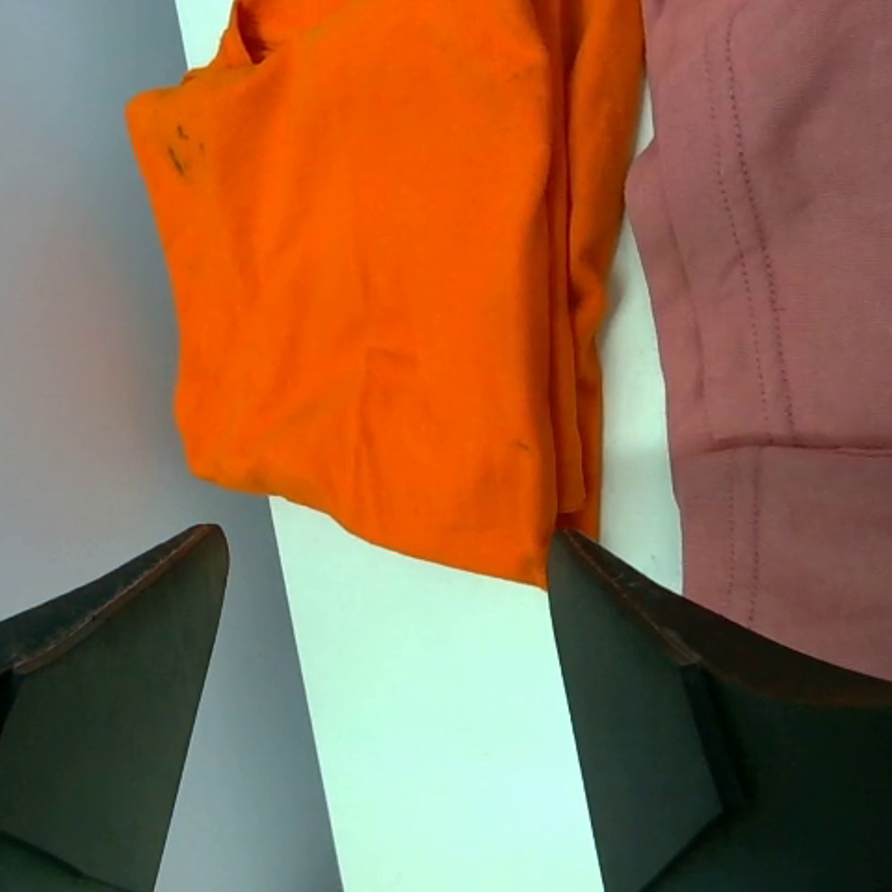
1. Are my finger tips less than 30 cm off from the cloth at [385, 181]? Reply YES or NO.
YES.
